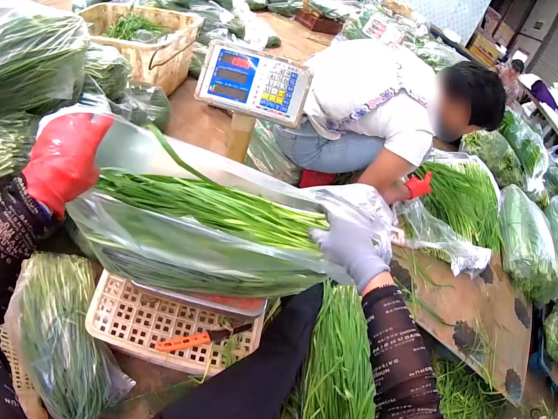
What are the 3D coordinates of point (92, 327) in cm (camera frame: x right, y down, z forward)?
(-39.2, 25.7, 49.7)

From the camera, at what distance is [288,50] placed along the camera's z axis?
1805 millimetres

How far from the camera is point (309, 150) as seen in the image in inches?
34.93

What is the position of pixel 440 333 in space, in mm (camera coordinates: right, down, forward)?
(565, 406, 823)

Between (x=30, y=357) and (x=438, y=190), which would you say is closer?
(x=30, y=357)

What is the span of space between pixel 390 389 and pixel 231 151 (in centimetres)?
65.0

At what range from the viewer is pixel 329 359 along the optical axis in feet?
2.171

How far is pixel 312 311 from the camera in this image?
0.696 metres

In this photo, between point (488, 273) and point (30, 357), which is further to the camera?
point (488, 273)

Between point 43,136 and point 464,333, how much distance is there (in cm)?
126.1

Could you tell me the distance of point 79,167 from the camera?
0.830 feet

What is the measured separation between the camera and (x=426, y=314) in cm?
83.7

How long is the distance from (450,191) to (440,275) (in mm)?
301

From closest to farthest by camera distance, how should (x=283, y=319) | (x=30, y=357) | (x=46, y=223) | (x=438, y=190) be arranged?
(x=46, y=223), (x=30, y=357), (x=283, y=319), (x=438, y=190)

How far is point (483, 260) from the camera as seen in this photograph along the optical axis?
0.958m

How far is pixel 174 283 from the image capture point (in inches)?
20.24

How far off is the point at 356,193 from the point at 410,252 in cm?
68.1

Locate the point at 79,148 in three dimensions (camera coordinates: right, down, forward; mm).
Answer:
(-211, -68, 256)

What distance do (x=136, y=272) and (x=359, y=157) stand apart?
691 mm

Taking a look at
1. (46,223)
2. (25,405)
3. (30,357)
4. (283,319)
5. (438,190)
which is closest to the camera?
(46,223)

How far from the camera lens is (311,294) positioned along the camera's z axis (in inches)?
29.26

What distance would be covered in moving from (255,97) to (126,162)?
0.449 meters

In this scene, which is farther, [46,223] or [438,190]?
[438,190]
